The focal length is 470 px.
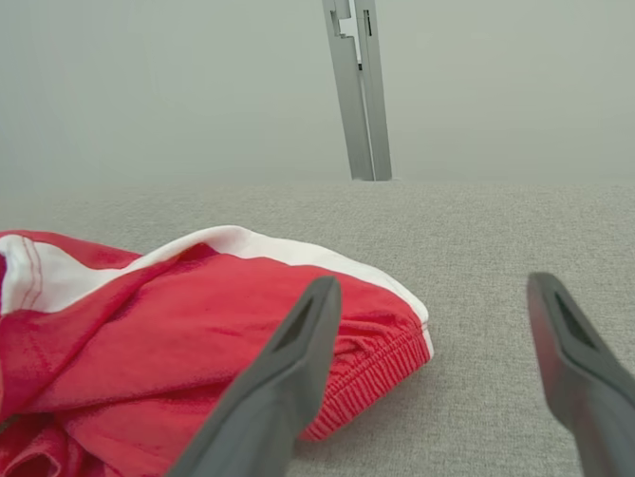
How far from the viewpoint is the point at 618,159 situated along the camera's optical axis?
644mm

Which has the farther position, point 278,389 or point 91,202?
point 91,202

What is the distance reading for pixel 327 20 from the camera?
0.72 metres

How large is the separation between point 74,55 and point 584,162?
87.9cm

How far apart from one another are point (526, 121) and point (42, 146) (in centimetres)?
93.0

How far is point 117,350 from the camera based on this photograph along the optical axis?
22.2 cm

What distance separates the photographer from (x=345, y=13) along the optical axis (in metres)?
0.70

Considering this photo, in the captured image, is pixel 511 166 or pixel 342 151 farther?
pixel 342 151

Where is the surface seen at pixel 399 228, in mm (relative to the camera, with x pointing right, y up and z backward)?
(65, 8, -370)

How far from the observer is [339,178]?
84.0cm

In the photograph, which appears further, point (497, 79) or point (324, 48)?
point (324, 48)

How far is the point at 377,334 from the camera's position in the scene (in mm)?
204

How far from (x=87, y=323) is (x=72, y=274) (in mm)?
29

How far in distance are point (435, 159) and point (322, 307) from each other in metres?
0.70

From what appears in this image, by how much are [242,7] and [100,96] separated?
1.115 feet

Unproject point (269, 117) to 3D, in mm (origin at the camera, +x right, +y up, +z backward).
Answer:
(-77, 204, -834)

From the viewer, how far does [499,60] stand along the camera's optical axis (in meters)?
0.65

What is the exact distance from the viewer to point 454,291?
0.29 meters

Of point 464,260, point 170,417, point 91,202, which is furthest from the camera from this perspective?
point 91,202

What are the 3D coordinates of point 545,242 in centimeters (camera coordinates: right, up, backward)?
(16.3, -0.3, -31.5)

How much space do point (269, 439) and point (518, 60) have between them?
0.70 m

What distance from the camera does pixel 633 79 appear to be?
588mm

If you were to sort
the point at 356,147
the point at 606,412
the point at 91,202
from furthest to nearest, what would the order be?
the point at 356,147 > the point at 91,202 > the point at 606,412
